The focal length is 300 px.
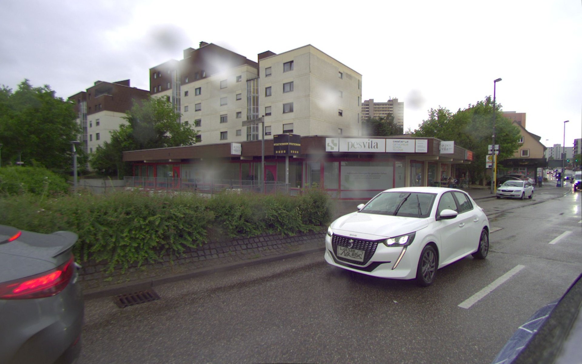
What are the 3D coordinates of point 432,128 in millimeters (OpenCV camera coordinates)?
(19911, -6619, 41128)

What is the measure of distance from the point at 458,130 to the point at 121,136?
133ft

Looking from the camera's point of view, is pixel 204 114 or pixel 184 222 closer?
pixel 184 222

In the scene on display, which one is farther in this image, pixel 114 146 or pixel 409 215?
pixel 114 146

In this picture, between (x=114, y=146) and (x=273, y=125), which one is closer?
(x=114, y=146)

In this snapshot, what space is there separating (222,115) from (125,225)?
1844 inches

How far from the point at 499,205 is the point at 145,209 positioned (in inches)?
769

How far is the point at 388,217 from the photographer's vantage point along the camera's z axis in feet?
16.1

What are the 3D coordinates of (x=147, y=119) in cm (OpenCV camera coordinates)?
(-1787, -725, 3848)

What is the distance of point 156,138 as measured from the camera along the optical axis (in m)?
38.7

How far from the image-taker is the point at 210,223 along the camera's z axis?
574 centimetres

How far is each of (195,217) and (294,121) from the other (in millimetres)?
35732

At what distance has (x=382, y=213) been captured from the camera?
5.20 metres

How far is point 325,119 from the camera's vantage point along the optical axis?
4163cm

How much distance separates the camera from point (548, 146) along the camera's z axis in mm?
61110

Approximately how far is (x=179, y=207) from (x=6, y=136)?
41632 millimetres

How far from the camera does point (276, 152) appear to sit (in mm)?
15154

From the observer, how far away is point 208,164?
91.0ft

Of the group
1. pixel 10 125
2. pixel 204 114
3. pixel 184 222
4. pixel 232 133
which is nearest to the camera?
pixel 184 222

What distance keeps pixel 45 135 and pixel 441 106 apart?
50.1 meters

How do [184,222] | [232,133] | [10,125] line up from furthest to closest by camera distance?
[232,133], [10,125], [184,222]

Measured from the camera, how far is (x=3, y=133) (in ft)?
108

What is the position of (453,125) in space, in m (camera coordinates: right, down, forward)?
(21.88, -6.77, 39.60)
